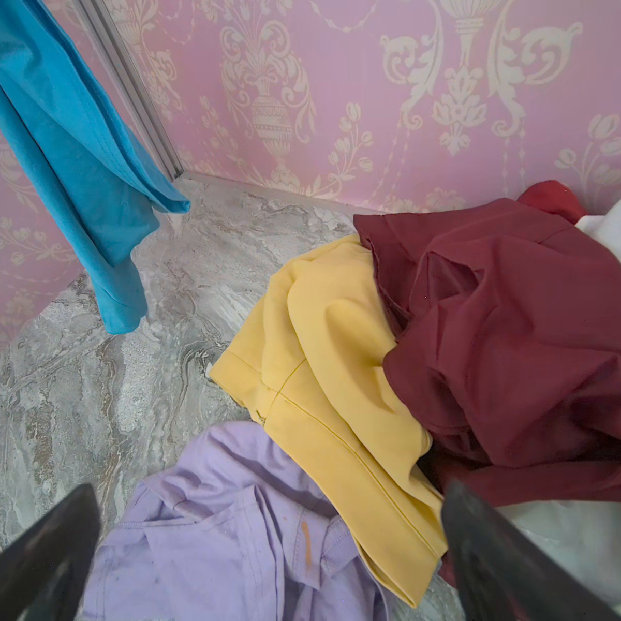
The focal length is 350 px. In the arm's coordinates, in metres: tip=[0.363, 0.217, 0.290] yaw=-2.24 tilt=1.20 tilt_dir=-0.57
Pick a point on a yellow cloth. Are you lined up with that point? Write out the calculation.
Yellow cloth: at (297, 367)
Where the gripper would land, going straight down: (341, 581)
Gap right in the picture ≈ -0.017 m
Gap up in the picture ≈ 0.156 m
Picture right, in the arm's axes = (cos(yaw), sin(yaw)) = (cos(-2.24), sin(-2.24)) = (-0.620, -0.784)
Picture up, in the arm's axes = (-sin(yaw), cos(yaw)) = (0.784, -0.620)
Move = gap right × picture right + gap up × picture up = -0.017 × (-0.620, -0.784) + 0.156 × (0.784, -0.620) = (0.133, -0.083) m
Target = tip + move = (0.363, 0.217) + (0.133, -0.083) = (0.496, 0.134) m
Distance to move = √(0.133² + (-0.083)²) = 0.157 m
Lined up (within 0.02 m)? 0.157 ≥ 0.02, so no
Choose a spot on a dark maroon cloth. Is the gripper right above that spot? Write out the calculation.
Dark maroon cloth: at (531, 365)
Where the gripper would land, going straight down: (341, 581)
Gap right in the picture ≈ 0.133 m
Gap up in the picture ≈ 0.082 m
Picture right, in the arm's axes = (cos(yaw), sin(yaw)) = (cos(-2.24), sin(-2.24)) = (-0.620, -0.784)
Picture up, in the arm's axes = (-sin(yaw), cos(yaw)) = (0.784, -0.620)
Move = gap right × picture right + gap up × picture up = 0.133 × (-0.620, -0.784) + 0.082 × (0.784, -0.620) = (-0.018, -0.155) m
Target = tip + move = (0.363, 0.217) + (-0.018, -0.155) = (0.345, 0.062) m
Distance to move = √((-0.018)² + (-0.155)²) = 0.156 m
Lined up (within 0.02 m)? 0.156 ≥ 0.02, so no
